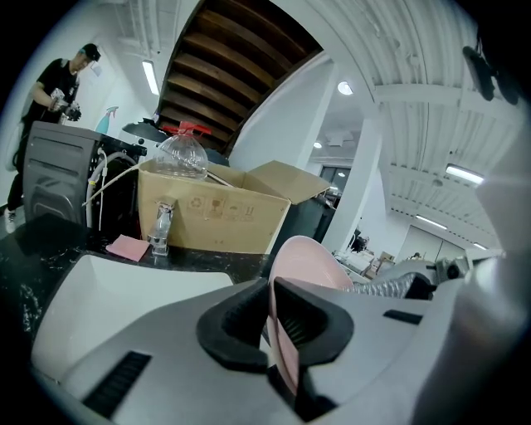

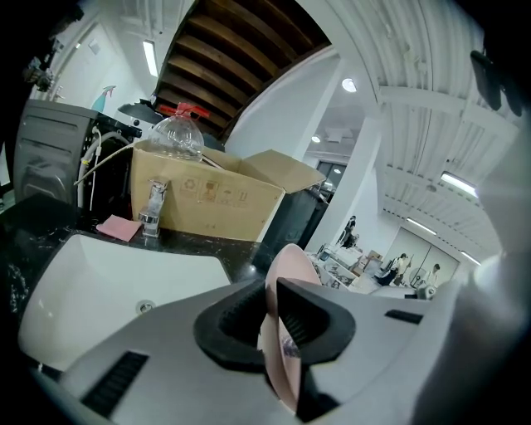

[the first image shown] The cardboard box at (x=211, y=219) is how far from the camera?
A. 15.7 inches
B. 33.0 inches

A

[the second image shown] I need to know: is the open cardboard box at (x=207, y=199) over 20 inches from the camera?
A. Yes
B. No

B

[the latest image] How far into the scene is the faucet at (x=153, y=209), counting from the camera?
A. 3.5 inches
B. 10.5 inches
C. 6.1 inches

B

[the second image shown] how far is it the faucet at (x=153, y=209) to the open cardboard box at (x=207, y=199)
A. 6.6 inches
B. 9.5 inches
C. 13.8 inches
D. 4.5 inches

A

